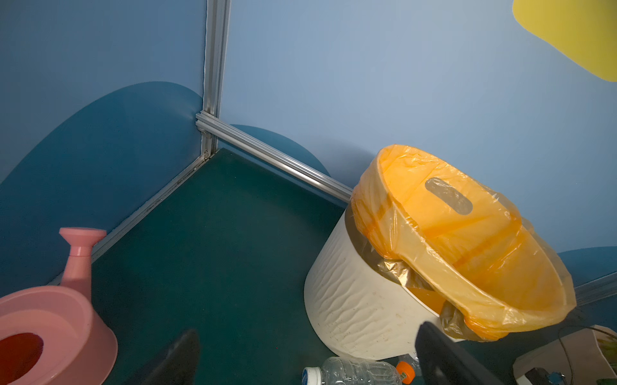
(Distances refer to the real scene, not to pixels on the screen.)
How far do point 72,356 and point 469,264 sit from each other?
52.0 centimetres

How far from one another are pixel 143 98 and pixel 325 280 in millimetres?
421

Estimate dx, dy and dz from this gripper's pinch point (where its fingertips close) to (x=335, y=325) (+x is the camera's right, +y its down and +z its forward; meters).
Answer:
(0.053, 0.122, 0.258)

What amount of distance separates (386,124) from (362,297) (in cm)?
37.5

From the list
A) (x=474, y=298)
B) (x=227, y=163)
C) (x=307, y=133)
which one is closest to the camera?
(x=474, y=298)

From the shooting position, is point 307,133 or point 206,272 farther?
point 307,133

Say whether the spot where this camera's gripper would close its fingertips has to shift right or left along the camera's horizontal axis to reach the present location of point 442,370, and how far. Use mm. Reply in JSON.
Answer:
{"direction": "right", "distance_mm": 48}

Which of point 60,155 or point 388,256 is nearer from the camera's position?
point 388,256

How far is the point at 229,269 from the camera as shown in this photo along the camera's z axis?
0.421 m

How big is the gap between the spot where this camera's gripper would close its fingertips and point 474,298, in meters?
0.183

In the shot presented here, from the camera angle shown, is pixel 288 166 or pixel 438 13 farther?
pixel 288 166

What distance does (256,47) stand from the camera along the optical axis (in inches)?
17.86

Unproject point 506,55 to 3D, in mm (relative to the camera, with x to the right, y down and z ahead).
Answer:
(351, -252, 374)

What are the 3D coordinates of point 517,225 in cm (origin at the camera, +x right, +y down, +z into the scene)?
(31.5, 1.8, 31.7)

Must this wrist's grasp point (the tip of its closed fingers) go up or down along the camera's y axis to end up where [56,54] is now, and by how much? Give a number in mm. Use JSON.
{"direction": "up", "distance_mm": 215}

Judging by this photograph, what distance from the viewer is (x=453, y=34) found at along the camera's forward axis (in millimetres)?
372

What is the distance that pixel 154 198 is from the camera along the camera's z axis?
48.0 centimetres

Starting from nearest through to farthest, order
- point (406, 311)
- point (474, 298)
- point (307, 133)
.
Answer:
point (474, 298), point (406, 311), point (307, 133)

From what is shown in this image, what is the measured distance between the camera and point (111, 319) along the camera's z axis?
1.024 ft

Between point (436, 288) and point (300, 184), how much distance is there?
19.33 inches

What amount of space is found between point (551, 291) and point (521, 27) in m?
0.381

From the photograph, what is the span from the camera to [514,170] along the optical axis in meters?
0.490

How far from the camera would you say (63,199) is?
1.005 ft

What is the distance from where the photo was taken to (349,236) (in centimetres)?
29.2

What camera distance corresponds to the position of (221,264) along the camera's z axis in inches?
16.59

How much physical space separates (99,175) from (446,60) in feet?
2.056

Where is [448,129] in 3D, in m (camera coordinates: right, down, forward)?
(0.315, -0.167, 0.469)
